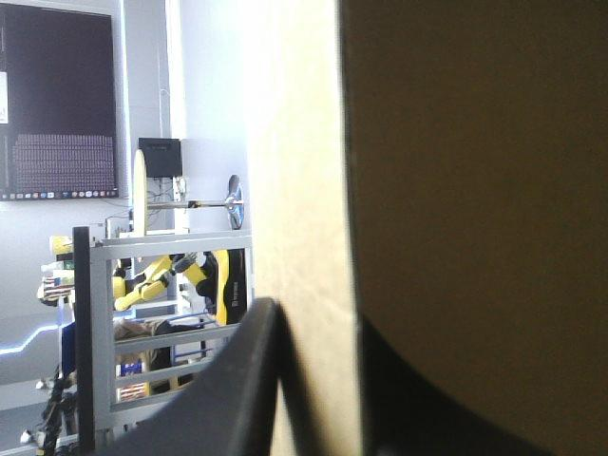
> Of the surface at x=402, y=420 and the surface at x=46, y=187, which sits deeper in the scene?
The surface at x=46, y=187
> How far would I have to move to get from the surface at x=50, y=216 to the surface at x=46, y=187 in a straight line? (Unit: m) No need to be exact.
Roughly 0.3 m
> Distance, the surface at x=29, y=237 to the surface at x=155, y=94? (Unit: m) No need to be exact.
Roughly 1.7 m
